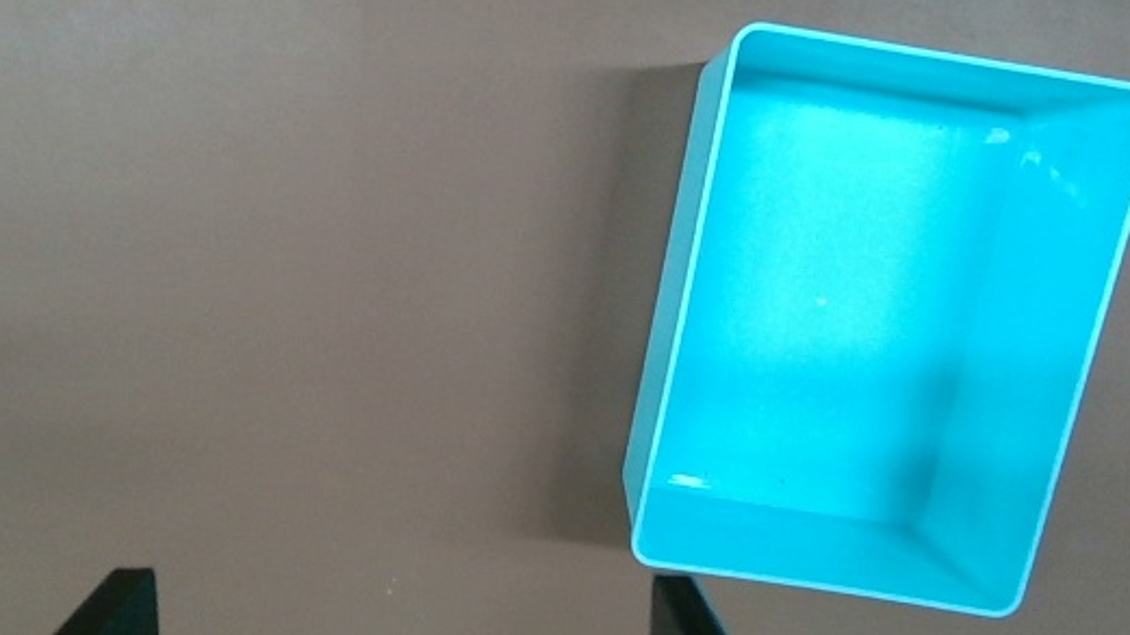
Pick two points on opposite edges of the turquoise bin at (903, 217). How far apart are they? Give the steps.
Physical size ≈ 31.7 cm
Edges: (833, 591), (937, 52)
Apparent size = √((937 − 833)² + (591 − 52)²) = 549 px
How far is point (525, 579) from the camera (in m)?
0.61
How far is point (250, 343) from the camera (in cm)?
59.0
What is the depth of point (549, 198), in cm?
56.9
